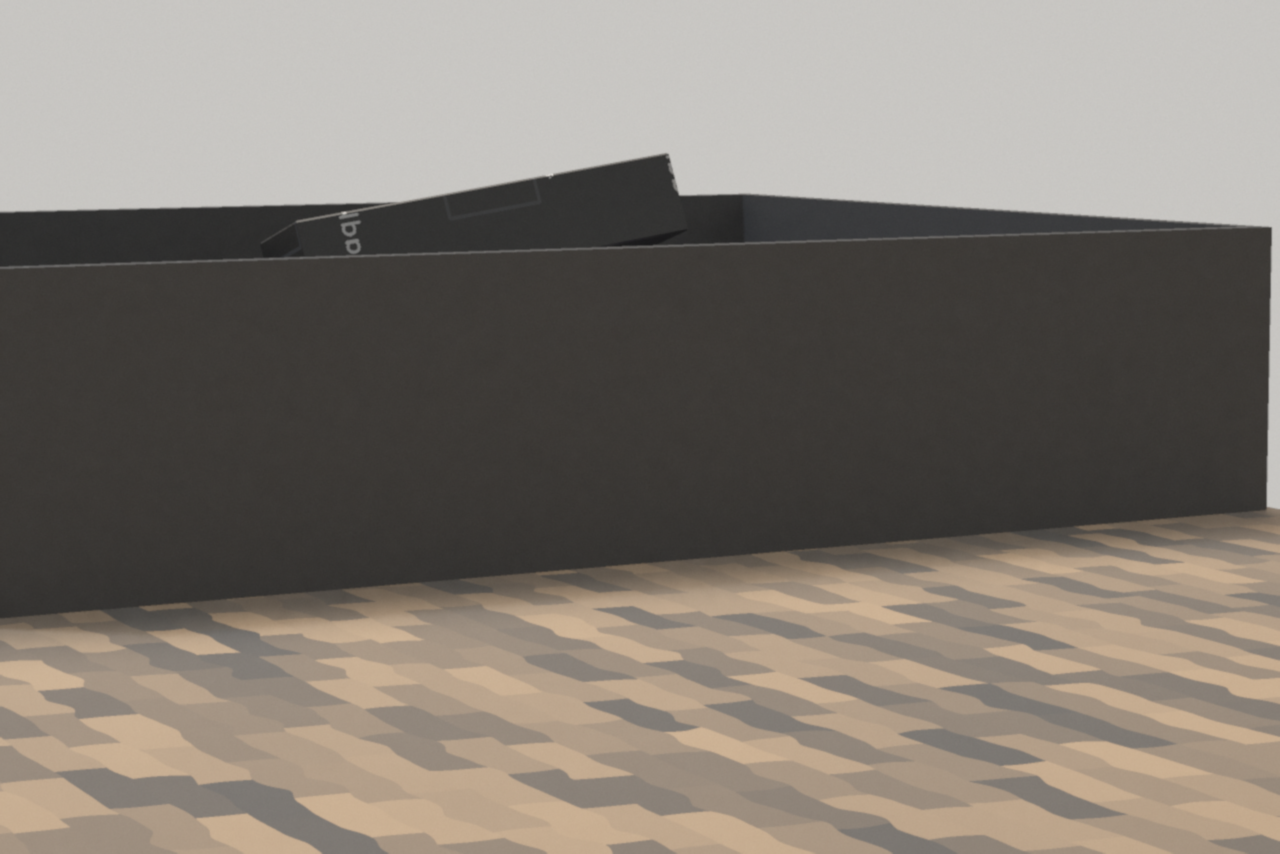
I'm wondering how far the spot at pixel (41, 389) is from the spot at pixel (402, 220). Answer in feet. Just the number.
1.2
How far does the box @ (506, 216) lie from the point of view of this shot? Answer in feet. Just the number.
5.4
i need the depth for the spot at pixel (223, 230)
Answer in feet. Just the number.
5.7
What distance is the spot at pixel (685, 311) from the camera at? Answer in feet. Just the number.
4.6
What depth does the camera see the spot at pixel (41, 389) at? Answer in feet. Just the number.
4.1
